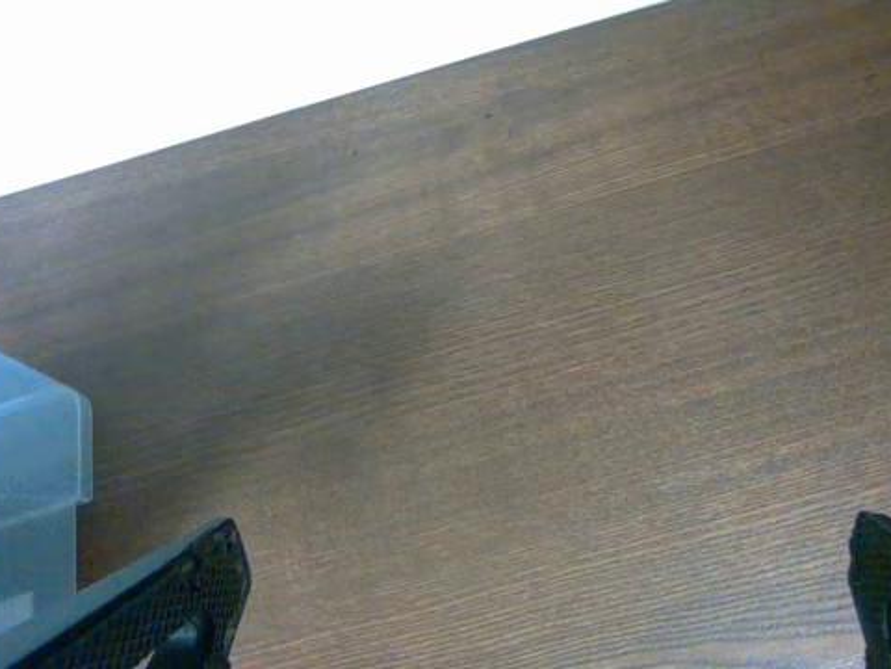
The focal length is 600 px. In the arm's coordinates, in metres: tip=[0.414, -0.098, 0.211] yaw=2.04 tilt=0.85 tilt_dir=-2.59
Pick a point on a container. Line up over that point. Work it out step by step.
Container: at (15, 417)
Where the gripper would land: (578, 583)
Gap right in the image ≈ -0.338 m
Gap up in the image ≈ 0.091 m
Image right, in the arm's axes = (cos(yaw), sin(yaw)) = (cos(2.04), sin(2.04)) = (-0.452, 0.892)
Image up, in the arm's axes = (-sin(yaw), cos(yaw)) = (-0.892, -0.452)
Move = gap right × image right + gap up × image up = -0.338 × (-0.452, 0.892) + 0.091 × (-0.892, -0.452) = (0.072, -0.343) m
Goal = tip + move = (0.414, -0.098) + (0.072, -0.343) = (0.486, -0.441) m
Length of the move = √(0.072² + (-0.343)²) = 0.350 m
Lined up before the move (within 0.02 m)? 0.350 ≥ 0.02, so no
